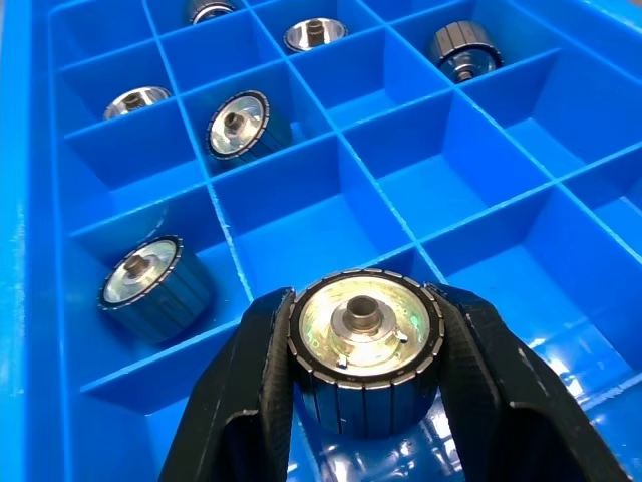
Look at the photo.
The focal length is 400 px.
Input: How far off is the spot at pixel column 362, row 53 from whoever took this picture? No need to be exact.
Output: Around 19 cm.
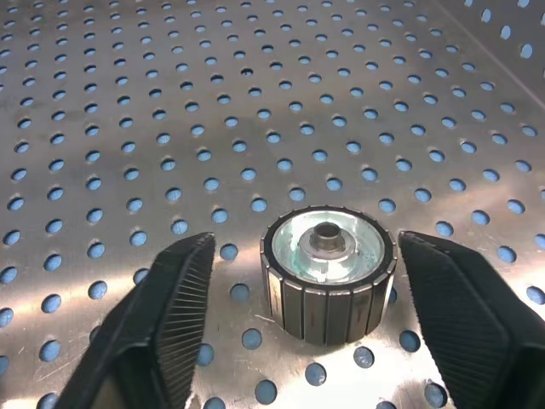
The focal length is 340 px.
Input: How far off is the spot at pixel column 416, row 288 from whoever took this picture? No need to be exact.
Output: Around 9 cm.
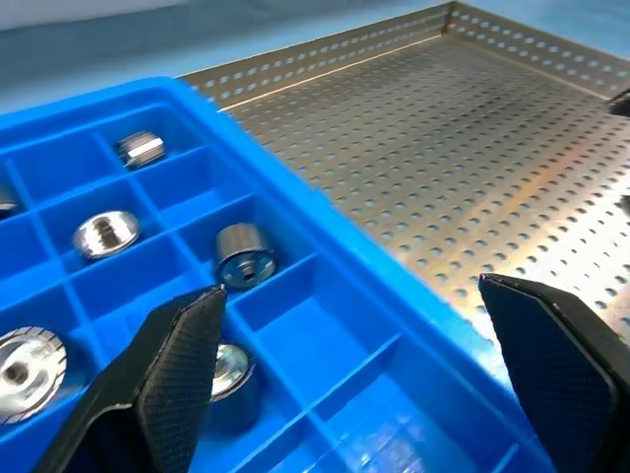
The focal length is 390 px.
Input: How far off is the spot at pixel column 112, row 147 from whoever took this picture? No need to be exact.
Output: Around 25 cm.
